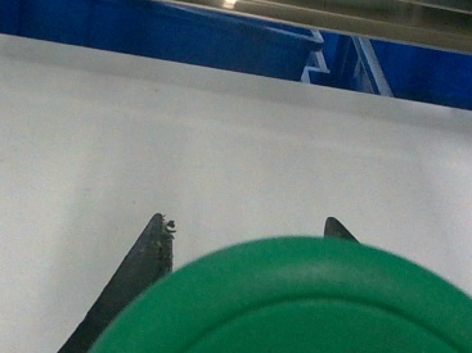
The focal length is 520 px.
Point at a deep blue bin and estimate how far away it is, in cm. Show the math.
Position in the image: (66, 16)
Opposite edges: (1, 4), (308, 55)
Apparent size = √((308 − 1)² + (55 − 4)²) = 311 px
Physical size ≈ 44.4 cm
Depth = focal length × physical size ÷ apparent size = 520 × 44.4 ÷ 311 = 74.2 cm
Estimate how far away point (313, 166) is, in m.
0.39
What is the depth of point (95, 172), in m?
0.36
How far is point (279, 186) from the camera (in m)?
0.37
